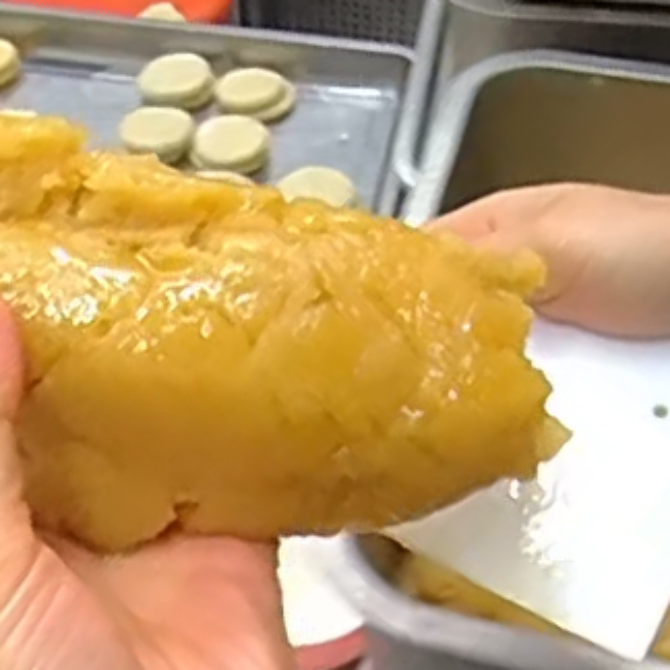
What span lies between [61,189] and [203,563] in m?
0.085

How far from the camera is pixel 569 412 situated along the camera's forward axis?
12.50 inches

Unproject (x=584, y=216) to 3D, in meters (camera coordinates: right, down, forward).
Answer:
(0.068, -0.033, 0.323)

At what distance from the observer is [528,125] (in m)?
0.647

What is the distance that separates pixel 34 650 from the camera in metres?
0.207

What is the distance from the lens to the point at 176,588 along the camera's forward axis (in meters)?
0.255

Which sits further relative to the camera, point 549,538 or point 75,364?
point 549,538

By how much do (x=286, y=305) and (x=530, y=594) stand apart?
100 millimetres

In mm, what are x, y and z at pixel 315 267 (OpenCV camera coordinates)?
(-4, -14, 246)

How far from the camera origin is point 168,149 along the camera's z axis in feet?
3.293

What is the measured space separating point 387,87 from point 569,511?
835mm

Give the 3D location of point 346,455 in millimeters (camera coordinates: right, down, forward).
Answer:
(2, 24, 247)

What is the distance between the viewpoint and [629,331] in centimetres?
32.5

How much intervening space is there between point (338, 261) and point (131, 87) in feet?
2.936

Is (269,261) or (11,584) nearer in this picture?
(11,584)

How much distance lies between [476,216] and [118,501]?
0.476ft

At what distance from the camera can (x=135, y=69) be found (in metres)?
1.097

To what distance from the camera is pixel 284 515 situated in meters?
0.259

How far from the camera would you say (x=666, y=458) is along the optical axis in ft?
1.012

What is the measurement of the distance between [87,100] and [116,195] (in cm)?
88.8

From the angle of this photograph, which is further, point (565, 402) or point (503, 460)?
point (565, 402)

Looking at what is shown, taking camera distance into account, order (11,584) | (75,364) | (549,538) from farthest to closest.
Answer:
(549,538)
(75,364)
(11,584)

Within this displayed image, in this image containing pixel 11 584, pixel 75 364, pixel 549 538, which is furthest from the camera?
pixel 549 538
